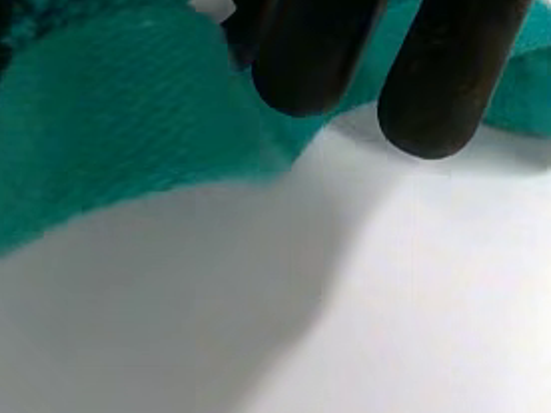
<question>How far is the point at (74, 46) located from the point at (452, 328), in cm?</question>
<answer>Estimated: 11.1 cm.</answer>
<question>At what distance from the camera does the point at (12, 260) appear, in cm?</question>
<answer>That's 11.7 cm.</answer>
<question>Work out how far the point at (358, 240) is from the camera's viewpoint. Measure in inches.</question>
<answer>6.8 in.</answer>
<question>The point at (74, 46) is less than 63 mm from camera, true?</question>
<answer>No.</answer>
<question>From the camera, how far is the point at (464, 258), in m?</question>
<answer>The camera is 0.193 m from the point at (464, 258).</answer>
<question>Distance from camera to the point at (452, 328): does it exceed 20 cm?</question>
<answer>No.</answer>
